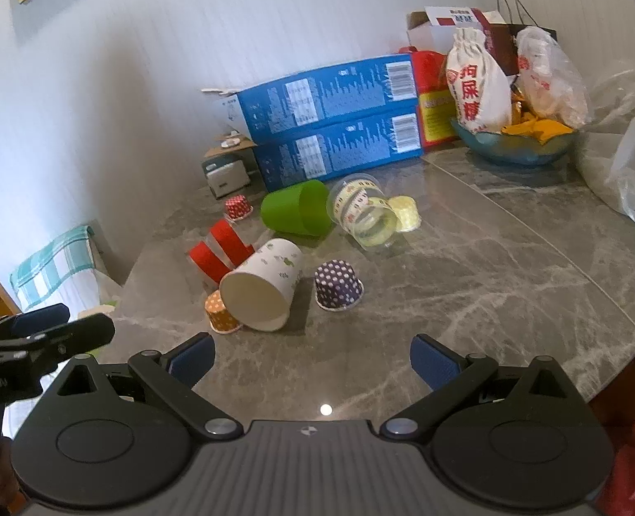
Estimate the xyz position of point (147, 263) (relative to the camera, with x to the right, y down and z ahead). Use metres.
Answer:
(-0.308, 0.009, 0.499)

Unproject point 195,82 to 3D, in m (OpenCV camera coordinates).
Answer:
(-0.294, -0.429, 0.620)

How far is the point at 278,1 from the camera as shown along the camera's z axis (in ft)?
1.790

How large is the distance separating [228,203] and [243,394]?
365 mm

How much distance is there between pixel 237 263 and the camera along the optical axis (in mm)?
361

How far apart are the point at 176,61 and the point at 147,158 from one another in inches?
10.43

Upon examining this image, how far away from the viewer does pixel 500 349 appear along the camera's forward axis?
0.208 m

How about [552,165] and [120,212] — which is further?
[120,212]

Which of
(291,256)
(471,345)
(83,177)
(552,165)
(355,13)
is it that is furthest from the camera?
(83,177)

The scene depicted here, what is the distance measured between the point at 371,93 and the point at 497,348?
44.8 cm

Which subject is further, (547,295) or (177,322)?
(177,322)

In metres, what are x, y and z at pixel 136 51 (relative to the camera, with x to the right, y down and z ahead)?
(-0.444, -0.513, 0.533)

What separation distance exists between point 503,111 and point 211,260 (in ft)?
1.583

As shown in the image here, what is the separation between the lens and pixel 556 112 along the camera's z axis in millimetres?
330

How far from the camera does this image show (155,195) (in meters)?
0.748

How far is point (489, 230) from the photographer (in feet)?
1.066

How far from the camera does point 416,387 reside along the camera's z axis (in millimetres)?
207

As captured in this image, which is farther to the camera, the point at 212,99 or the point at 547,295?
the point at 212,99

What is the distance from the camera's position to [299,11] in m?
0.571

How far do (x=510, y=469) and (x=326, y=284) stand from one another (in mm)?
250

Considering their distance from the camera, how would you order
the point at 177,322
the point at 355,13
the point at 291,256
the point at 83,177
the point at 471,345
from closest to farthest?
the point at 471,345 → the point at 291,256 → the point at 177,322 → the point at 355,13 → the point at 83,177

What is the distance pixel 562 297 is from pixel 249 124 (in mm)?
497

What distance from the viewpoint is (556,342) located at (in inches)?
7.50
